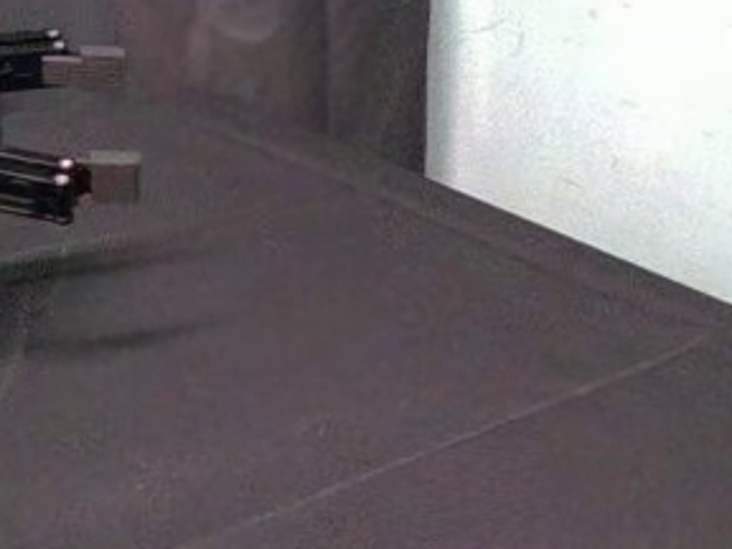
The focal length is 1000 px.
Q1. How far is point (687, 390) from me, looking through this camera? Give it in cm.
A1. 40.8 cm

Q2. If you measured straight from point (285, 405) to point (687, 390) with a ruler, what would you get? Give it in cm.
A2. 16.5 cm

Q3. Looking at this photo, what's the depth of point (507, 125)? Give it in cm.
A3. 103.0 cm

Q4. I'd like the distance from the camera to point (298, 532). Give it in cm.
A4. 32.0 cm

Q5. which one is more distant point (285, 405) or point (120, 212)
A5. point (120, 212)

